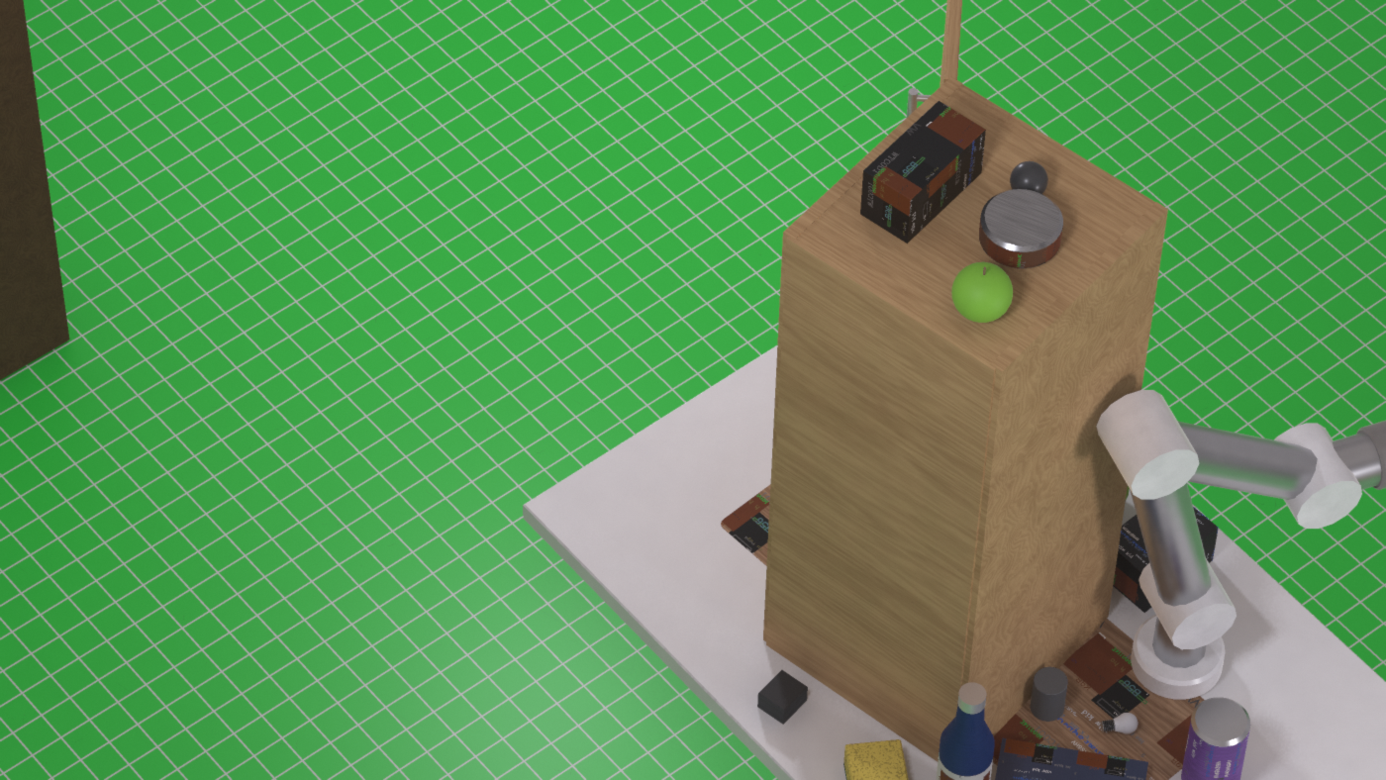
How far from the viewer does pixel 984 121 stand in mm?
4994

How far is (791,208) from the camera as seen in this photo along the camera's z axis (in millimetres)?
6755

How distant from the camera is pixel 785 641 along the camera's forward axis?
17.793ft

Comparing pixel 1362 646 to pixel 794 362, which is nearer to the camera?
pixel 794 362

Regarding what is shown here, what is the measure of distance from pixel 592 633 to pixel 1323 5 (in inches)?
61.75

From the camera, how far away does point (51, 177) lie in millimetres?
6767

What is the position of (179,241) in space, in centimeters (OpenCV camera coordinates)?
(-72.5, -21.0, 669.8)

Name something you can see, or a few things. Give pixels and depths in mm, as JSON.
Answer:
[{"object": "box", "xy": [923, 171], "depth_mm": 4855}, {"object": "cylinder", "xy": [1048, 694], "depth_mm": 5357}]

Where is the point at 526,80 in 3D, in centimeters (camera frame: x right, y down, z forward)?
(-24.2, -45.0, 689.8)

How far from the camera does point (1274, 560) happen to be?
638.2 centimetres

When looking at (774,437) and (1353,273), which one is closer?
(774,437)

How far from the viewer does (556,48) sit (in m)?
6.937

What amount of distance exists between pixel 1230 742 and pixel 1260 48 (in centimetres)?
195.4

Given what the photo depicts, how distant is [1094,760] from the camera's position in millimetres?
5344

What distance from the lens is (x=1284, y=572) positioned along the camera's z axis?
6370 millimetres

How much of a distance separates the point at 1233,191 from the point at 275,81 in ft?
4.565

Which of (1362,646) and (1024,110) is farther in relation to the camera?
(1024,110)

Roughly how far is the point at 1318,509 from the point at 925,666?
18.39 inches
